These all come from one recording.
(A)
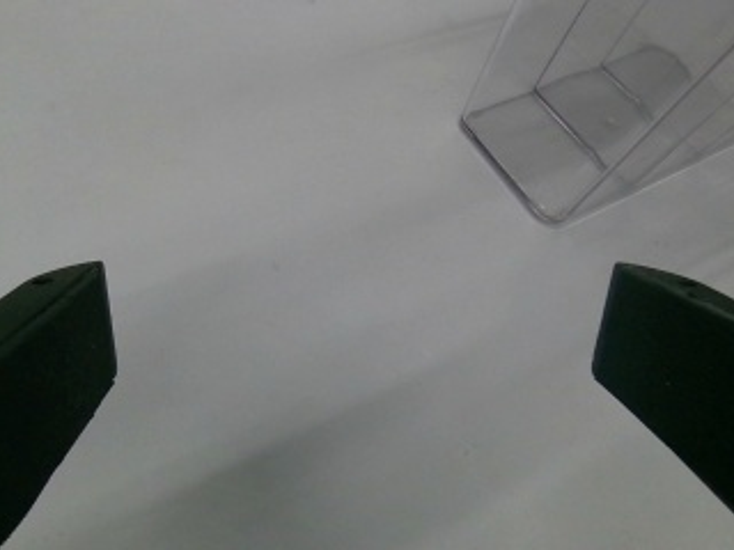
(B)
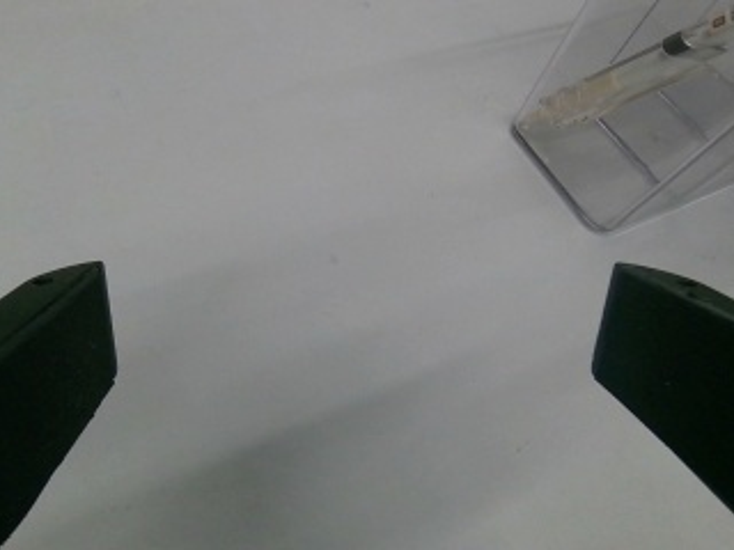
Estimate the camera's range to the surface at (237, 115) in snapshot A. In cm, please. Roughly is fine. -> About 19 cm
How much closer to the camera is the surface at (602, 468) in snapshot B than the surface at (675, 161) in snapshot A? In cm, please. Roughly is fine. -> 6 cm
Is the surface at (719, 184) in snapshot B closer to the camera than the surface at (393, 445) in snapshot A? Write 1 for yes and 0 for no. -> 0
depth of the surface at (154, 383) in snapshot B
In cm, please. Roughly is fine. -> About 13 cm
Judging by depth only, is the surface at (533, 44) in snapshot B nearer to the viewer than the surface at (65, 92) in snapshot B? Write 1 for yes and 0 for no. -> 0
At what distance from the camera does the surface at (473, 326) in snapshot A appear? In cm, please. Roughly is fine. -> About 16 cm
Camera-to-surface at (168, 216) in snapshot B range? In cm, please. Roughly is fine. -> About 16 cm
